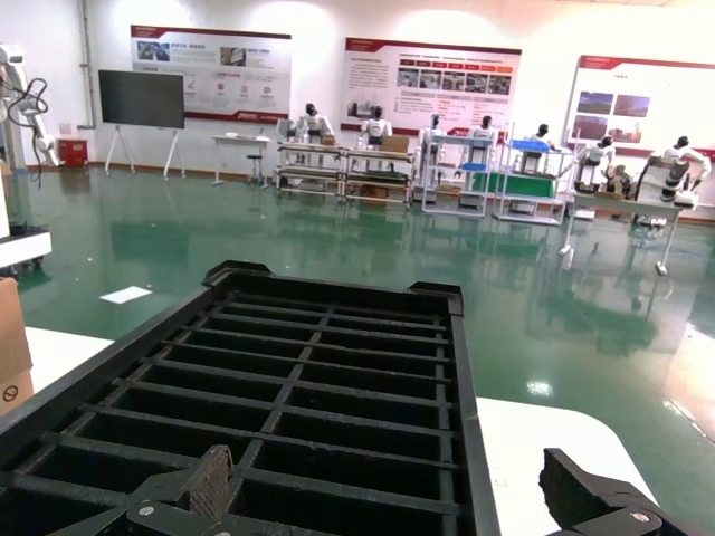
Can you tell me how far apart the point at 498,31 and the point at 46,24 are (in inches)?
241.09

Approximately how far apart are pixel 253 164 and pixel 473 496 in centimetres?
677.5

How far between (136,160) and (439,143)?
4.586 metres

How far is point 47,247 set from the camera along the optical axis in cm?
289.1

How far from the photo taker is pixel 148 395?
0.373 m

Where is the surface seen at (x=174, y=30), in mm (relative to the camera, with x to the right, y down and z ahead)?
(-2685, -3484, 6279)

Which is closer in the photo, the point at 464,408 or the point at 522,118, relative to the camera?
the point at 464,408

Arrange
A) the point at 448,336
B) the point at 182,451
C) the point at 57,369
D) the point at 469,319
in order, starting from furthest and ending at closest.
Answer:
1. the point at 469,319
2. the point at 57,369
3. the point at 448,336
4. the point at 182,451

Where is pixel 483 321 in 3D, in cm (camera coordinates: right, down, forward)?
(80.6, 32.9, 286.4)

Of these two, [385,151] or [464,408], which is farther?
[385,151]

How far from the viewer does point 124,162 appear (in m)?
6.724

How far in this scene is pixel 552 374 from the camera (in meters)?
2.299

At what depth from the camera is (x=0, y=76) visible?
2.415 metres

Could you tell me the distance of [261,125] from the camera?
651.7 cm

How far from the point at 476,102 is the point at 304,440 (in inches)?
258.05

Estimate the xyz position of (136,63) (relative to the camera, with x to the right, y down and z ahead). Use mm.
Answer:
(-3310, -3083, 6422)

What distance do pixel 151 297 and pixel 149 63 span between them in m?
5.276

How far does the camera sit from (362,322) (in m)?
0.532

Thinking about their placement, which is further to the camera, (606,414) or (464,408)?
(606,414)

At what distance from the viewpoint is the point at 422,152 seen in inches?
238.77

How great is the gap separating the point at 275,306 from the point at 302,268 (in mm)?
2794

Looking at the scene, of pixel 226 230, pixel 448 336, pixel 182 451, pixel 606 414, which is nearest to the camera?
pixel 182 451

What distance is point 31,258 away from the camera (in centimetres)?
281.6
